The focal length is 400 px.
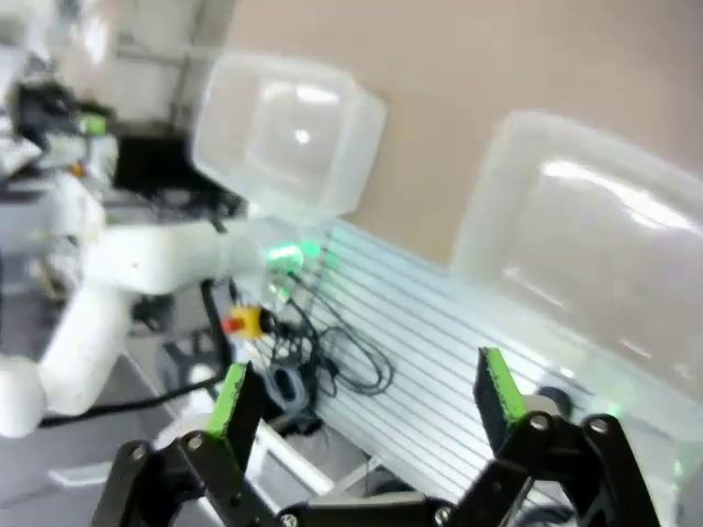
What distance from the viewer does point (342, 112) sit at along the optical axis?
0.569 m

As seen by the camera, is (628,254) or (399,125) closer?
(628,254)

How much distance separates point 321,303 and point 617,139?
2.073ft

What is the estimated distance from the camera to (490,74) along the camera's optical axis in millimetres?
426

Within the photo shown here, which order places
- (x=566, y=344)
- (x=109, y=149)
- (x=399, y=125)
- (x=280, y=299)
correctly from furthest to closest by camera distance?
1. (x=109, y=149)
2. (x=280, y=299)
3. (x=399, y=125)
4. (x=566, y=344)

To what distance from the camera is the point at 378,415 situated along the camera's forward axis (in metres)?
0.778

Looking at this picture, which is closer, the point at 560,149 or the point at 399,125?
the point at 560,149

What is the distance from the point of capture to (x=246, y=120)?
708 millimetres

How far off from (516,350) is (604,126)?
1.234 ft

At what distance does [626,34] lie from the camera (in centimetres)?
31.3

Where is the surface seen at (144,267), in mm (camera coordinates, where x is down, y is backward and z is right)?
(-6, -551, -318)

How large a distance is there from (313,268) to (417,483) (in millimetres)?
505

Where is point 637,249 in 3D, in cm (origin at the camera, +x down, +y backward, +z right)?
(-2.3, -35.2, 30.9)

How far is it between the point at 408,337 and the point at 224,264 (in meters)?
0.366

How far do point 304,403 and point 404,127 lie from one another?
623 millimetres

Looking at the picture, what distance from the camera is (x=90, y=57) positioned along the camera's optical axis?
1376 millimetres

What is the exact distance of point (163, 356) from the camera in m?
2.100

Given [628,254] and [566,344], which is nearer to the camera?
[628,254]

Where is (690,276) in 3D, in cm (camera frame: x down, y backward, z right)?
(0.5, -31.4, 36.3)

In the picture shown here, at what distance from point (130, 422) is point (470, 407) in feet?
10.181

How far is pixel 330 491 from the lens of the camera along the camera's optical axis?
2.439ft

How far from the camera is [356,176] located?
54.3 centimetres

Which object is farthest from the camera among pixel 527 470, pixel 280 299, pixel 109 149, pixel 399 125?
pixel 109 149
